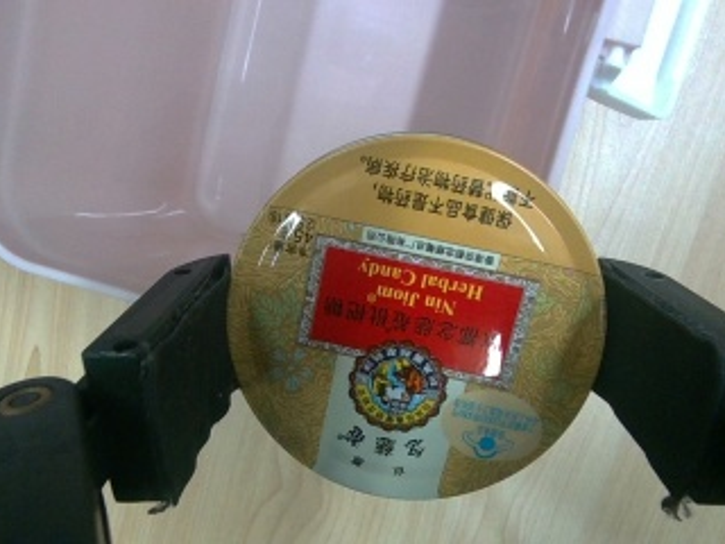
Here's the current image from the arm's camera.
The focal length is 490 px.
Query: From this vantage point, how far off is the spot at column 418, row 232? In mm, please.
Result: The spot at column 418, row 232 sits about 84 mm away.
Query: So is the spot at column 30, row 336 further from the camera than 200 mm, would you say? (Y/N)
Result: Y
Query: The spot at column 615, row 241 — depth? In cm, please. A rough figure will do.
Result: Approximately 24 cm.
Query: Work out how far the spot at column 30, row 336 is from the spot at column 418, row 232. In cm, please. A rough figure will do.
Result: I get 29 cm.
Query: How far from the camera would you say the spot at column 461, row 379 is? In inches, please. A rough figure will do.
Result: The camera is 3 in from the spot at column 461, row 379.
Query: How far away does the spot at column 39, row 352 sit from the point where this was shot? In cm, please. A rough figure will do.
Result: 29 cm, roughly.
